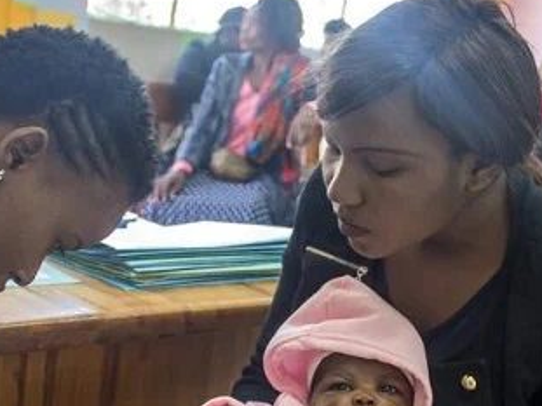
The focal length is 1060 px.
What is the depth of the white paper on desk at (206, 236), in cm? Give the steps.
Edge pixels: (109, 235), (291, 230)
Actual size ≈ 32.9 cm
Size in pixels = √((291 − 109)² + (235 − 230)²) = 182 px
Distance from the camera = focal length × actual size ÷ size in pixels = 1060 × 32.9 ÷ 182 = 191.6 cm
